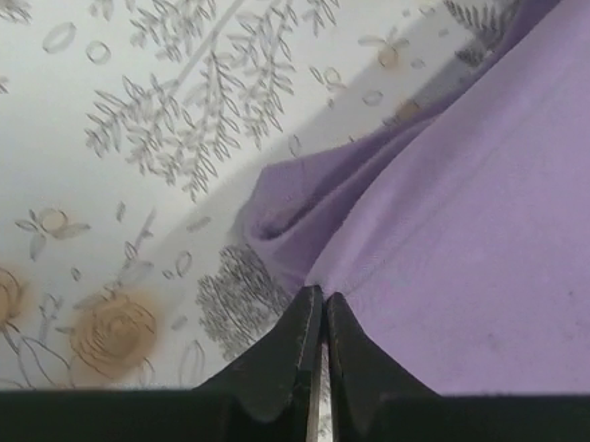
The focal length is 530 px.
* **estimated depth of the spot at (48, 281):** 17.3 centimeters.
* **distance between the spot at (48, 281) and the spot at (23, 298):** 0.9 centimeters.
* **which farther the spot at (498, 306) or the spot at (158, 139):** The spot at (498, 306).
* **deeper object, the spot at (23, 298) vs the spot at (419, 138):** The spot at (419, 138).
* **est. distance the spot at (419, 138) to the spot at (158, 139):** 9.6 centimeters.
